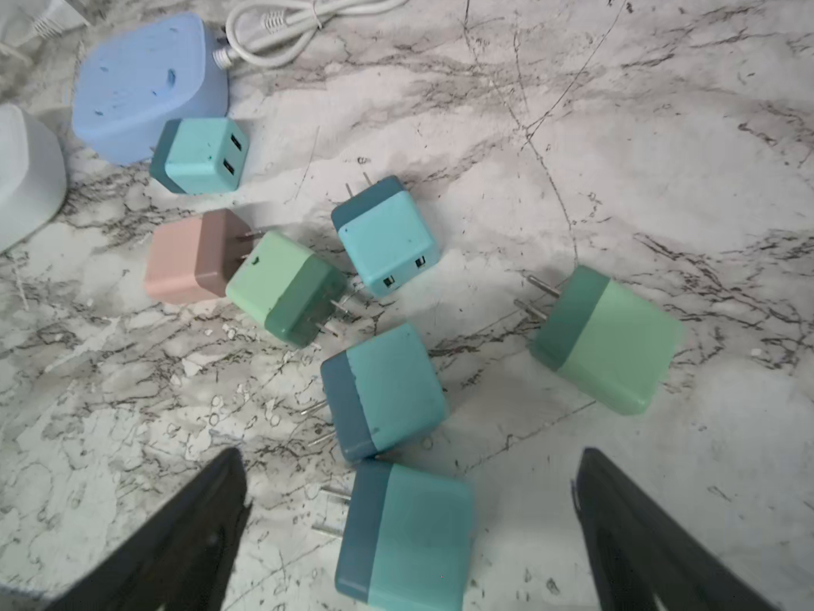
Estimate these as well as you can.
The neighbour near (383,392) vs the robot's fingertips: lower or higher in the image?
Higher
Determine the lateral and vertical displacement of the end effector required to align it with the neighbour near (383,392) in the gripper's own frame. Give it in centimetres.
1.1 left / 3.2 down
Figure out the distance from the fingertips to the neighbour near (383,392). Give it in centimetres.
6.5
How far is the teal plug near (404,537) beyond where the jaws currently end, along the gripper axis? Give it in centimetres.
1.9
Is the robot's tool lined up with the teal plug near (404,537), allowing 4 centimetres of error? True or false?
False
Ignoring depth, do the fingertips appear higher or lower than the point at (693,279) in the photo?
Lower
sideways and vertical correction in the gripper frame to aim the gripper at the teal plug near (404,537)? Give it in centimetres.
0.2 left / 6.0 down
